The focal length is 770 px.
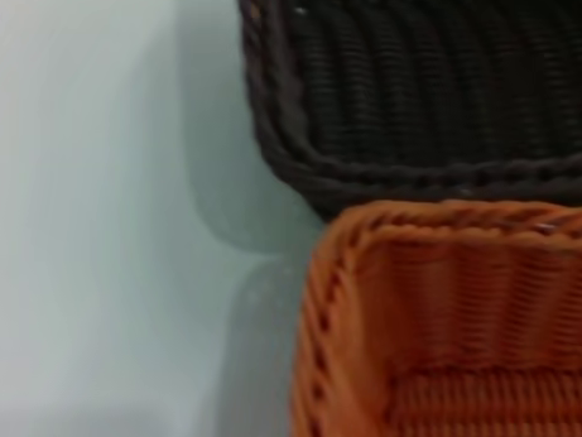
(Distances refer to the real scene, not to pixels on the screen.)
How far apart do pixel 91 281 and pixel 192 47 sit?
16.5cm

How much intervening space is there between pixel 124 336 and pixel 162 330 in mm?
19

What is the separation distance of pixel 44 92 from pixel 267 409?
228mm

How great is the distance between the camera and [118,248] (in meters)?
0.393

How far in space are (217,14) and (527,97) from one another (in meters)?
0.196

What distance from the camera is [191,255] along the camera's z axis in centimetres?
39.2

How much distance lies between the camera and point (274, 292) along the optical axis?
0.386 m

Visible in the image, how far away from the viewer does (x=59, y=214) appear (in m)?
0.402

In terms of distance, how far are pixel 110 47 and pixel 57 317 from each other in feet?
0.576

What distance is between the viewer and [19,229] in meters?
0.400

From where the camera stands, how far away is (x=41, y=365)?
1.204 ft

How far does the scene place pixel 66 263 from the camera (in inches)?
15.35

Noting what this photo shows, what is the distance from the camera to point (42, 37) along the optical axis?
1.531 ft

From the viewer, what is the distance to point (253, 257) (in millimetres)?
394

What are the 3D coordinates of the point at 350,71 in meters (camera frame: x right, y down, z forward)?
(0.034, -0.086, 0.454)

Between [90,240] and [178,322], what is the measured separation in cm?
6.7

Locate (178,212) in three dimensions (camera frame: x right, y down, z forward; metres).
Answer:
(-0.060, -0.003, 0.405)

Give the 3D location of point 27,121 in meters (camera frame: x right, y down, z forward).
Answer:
(-0.151, -0.055, 0.436)
